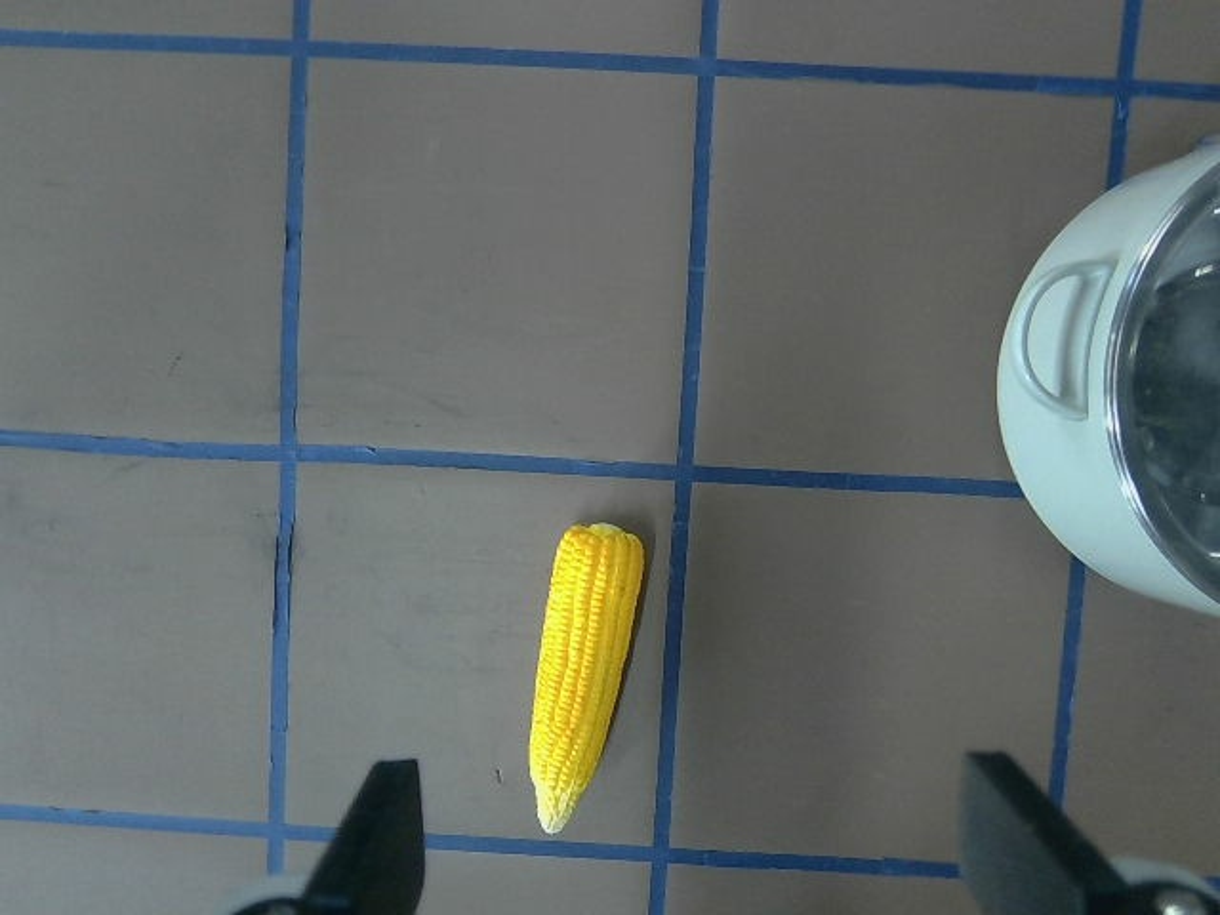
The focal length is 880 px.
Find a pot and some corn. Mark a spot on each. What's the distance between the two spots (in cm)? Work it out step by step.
Pot: at (1108, 391), depth ≈ 38.8 cm
Corn: at (599, 557), depth ≈ 49.0 cm
Difference across the image ≈ 24.2 cm
Depth difference = 49.0 - 38.8 = 10.2 cm
Straight-line distance = √(difference across the image² + depth difference²) = √(24.2² + 10.2²) = 26.3 cm
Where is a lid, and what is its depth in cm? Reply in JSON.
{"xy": [1163, 382], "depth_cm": 48.8}
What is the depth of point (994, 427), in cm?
52.5
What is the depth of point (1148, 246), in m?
0.385
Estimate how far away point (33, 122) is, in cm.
52.3
